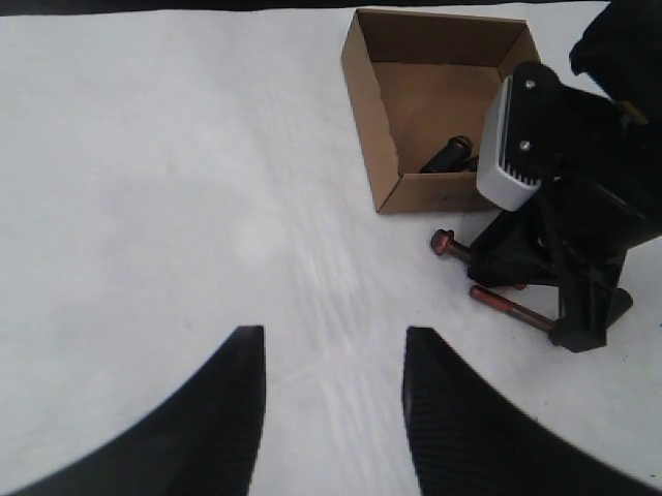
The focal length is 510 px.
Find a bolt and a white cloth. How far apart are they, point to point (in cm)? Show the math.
Bolt: at (442, 243), depth ~ 35.1 cm
White cloth: at (184, 195), depth ~ 34.0 cm
Offset in the image plane ~ 17.7 cm
Depth offset = 35.1 - 34.0 = 1.1 cm
Total distance = sqrt(offset in the image plane**2 + depth offset**2) = sqrt(17.7**2 + 1.1**2) = 17.7 cm
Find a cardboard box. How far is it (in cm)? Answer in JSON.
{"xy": [426, 72], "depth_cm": 43.9}
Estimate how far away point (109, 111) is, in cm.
35.4
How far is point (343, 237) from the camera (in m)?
0.35
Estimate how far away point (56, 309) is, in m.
0.29
